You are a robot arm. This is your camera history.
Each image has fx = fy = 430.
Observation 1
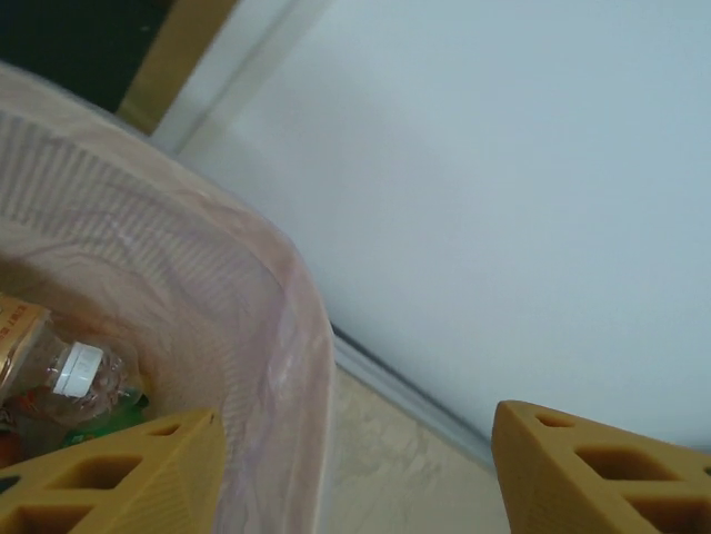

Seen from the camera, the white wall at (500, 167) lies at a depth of 46.5 cm.
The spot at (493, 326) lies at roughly 64.4 cm from the camera.
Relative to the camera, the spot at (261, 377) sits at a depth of 26.3 cm.
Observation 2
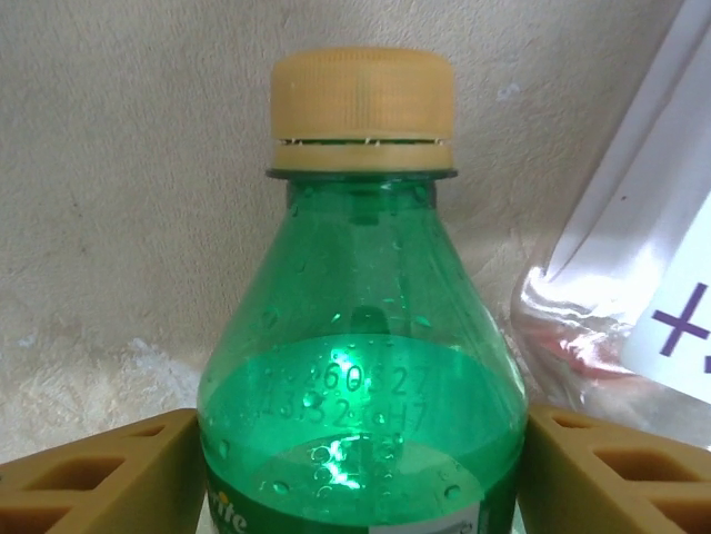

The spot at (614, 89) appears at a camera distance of 9.8 cm.
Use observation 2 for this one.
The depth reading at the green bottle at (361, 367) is 5.7 cm.
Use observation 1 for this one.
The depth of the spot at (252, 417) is 25.9 cm.
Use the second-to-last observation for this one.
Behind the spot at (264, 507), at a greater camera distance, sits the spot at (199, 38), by 23.1 cm.
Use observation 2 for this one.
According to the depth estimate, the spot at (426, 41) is 9.4 cm from the camera.
